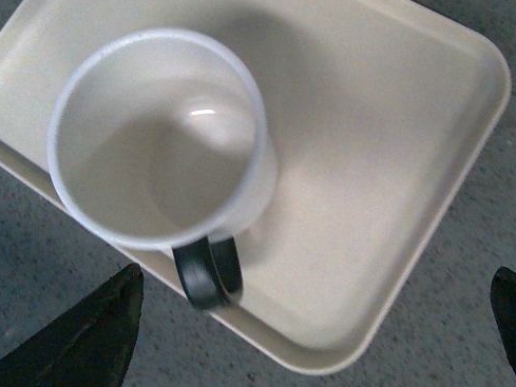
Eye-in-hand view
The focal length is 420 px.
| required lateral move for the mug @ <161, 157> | Left. |
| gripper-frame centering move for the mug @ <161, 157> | 8.2 centimetres left and 4.4 centimetres down. |
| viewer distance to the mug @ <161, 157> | 25.6 centimetres. |
